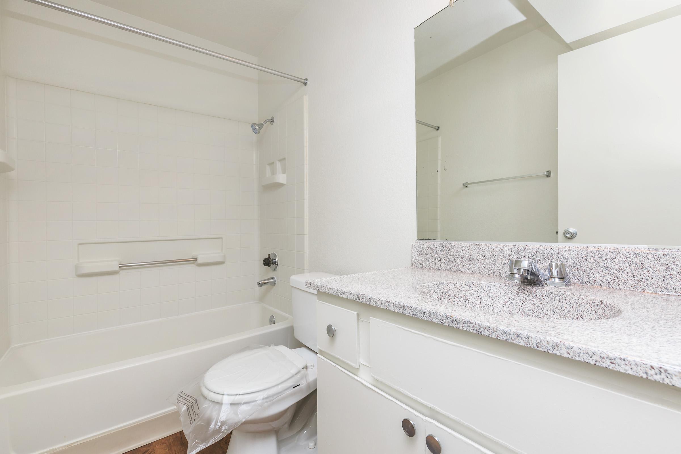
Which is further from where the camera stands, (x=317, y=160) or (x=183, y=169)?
(x=183, y=169)

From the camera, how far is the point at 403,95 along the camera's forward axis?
128 cm

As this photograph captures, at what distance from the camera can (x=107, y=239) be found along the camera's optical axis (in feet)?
6.22

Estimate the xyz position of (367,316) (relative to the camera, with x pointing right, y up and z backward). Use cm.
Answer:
(7, -22, -74)

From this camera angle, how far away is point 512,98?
0.99 metres

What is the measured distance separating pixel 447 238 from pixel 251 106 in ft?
6.64

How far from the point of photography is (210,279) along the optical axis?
2.26 metres

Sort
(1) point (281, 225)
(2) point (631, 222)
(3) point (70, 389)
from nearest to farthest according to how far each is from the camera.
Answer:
(2) point (631, 222) → (3) point (70, 389) → (1) point (281, 225)

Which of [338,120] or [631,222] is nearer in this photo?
[631,222]

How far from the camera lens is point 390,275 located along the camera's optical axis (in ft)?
3.26

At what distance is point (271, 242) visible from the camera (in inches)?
90.4

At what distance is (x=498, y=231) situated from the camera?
3.30 ft

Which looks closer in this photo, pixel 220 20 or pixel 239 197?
pixel 220 20

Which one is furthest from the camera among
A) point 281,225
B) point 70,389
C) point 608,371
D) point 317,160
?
point 281,225

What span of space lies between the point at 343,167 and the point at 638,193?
1143 millimetres

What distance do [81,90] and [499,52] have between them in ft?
7.31

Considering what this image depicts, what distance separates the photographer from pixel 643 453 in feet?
1.17

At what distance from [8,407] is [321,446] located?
3.94 feet

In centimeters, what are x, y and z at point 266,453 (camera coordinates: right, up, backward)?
(-29, -87, -117)

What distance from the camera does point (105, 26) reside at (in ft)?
6.16

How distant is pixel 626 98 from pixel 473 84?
1.48 ft

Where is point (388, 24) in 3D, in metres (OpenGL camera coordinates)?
(0.21, 0.89, -1.34)

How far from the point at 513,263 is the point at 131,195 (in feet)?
7.14
